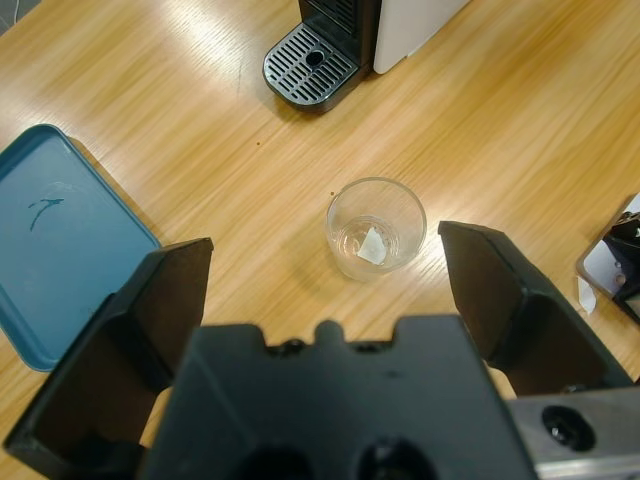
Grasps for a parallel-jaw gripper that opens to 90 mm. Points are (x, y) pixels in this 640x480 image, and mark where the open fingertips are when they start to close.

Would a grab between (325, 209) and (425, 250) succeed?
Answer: Yes

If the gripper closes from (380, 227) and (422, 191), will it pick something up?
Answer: Yes

